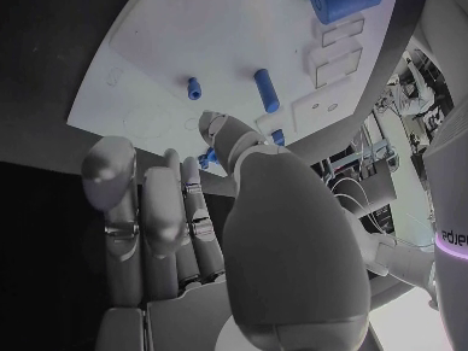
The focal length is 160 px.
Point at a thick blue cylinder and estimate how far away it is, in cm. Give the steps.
Position in the image: (269, 97)
Opposite edges: (260, 70), (274, 112)
Apparent span = sqrt((274 - 260)^2 + (112 - 70)^2) = 44 px
Physical span: about 3.9 cm
Distance from the camera = focal length * physical span / apparent span = 160 * 3.9 / 44 = 14.2 cm
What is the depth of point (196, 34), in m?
0.103
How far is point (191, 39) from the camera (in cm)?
10.5
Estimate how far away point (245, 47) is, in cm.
12.7
